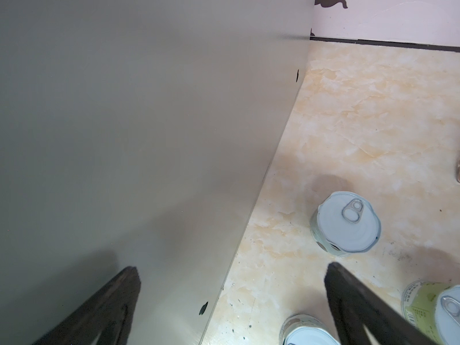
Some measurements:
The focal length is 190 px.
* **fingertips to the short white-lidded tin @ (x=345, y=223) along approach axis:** 12.9 cm
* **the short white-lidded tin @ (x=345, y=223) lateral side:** Right
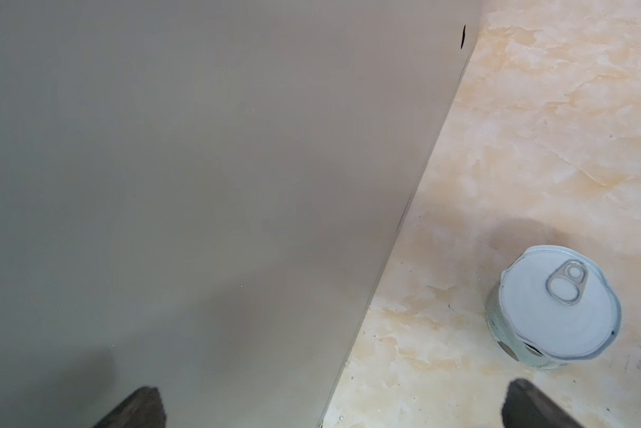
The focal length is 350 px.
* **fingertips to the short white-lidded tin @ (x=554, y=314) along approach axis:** 12.0 cm
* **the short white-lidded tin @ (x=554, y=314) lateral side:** Right
